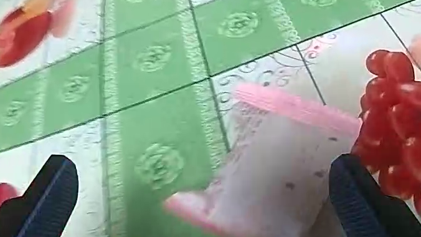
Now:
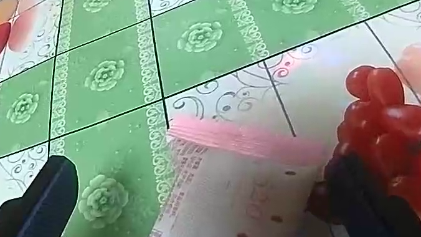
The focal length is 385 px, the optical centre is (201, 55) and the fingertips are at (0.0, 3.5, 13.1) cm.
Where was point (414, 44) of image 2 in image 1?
out of view
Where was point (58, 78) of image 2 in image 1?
[107, 61]
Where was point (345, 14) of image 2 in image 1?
[364, 7]
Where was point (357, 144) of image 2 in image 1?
[377, 111]
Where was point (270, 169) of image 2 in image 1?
[309, 130]
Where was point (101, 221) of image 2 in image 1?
[159, 183]
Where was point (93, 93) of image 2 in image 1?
[142, 74]
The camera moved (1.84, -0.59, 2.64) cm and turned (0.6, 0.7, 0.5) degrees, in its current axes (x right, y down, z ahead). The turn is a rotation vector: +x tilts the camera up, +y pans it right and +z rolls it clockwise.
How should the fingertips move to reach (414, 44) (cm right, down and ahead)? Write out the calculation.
Match in image 1: out of view, so can't triangulate
Depth by eye ≈ 14.2 cm
Right of the camera ≈ 8.8 cm
Down from the camera ≈ -0.4 cm
Offset = (right, down, depth) − fingertips = (8.8, -0.4, 14.2) − (0.0, 3.5, 13.1) = (8.8, -3.9, 1.1) cm
Would the fingertips close on that exact spot? no
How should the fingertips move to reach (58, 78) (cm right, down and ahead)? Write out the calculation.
Match in image 1: (107, 61)
Lens distortion: too large to triangulate
Depth by eye ≈ 19.7 cm
Right of the camera ≈ -7.7 cm
Down from the camera ≈ 1.3 cm
Offset = (right, down, depth) − fingertips = (-7.7, 1.3, 19.7) − (0.0, 3.5, 13.1) = (-7.7, -2.2, 6.6) cm
Would the fingertips close on that exact spot? no
